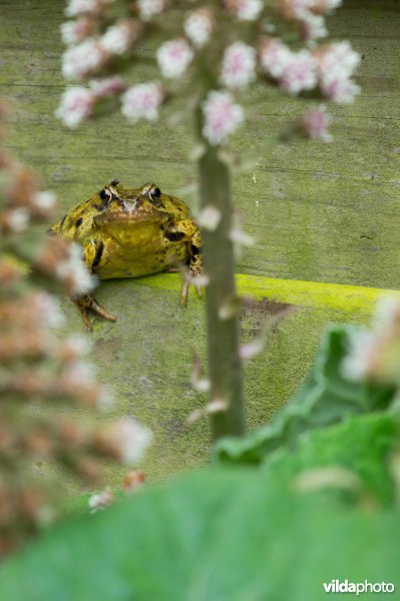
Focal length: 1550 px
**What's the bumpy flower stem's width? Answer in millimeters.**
~9 mm

